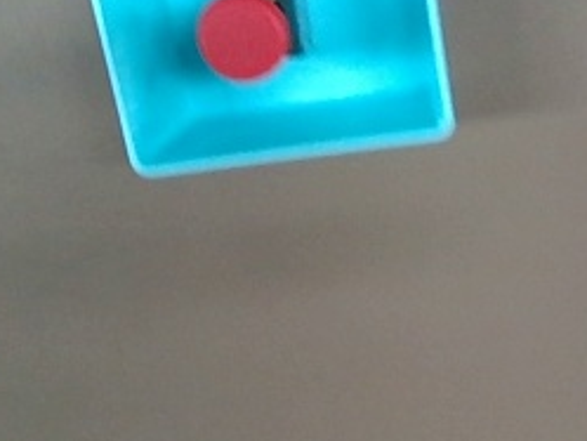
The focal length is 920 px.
What's the red button's width? Report lengths in mm. A rough figure will do.
It's about 37 millimetres across.
How far away does the red button sit from the point where this was shot? Report lengths in mm. A rough figure will do.
Its depth is about 376 millimetres.
